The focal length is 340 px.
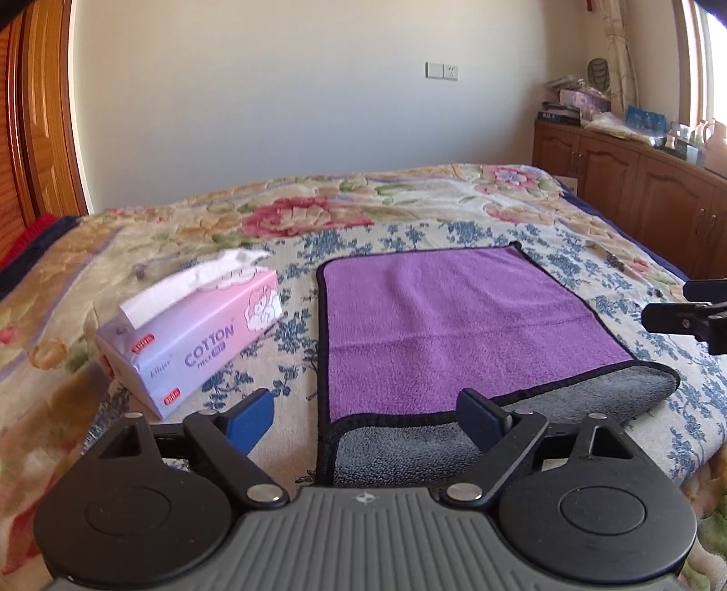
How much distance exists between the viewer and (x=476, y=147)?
157.9 centimetres

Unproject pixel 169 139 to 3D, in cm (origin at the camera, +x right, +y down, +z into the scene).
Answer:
(-95.8, -85.4, 127.5)

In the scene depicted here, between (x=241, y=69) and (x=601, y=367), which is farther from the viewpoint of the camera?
(x=241, y=69)

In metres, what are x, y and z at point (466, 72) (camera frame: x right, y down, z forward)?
(0.506, -1.235, 1.339)

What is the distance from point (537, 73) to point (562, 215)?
54.30 inches

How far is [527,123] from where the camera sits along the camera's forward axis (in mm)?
1524

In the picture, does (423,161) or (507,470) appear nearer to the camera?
(507,470)

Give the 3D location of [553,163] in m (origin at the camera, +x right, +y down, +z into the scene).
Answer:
(1.000, -0.812, 1.480)

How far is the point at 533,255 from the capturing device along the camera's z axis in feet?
1.470

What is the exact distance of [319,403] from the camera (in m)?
0.229

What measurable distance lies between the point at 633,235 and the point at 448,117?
105.4cm

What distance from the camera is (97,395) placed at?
0.247 metres

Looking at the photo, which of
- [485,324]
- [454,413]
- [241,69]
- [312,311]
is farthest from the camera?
[241,69]

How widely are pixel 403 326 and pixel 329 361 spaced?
77 mm

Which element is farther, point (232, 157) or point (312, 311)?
point (232, 157)

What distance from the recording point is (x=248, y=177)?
1.485 metres

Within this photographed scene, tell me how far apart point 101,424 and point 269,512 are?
252mm

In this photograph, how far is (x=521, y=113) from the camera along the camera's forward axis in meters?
1.486

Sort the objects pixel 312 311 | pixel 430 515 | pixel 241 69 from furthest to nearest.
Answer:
pixel 241 69 → pixel 312 311 → pixel 430 515

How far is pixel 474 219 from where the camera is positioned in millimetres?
620

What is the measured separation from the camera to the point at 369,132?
1468 millimetres

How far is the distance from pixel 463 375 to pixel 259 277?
186 mm

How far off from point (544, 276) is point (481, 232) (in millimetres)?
165
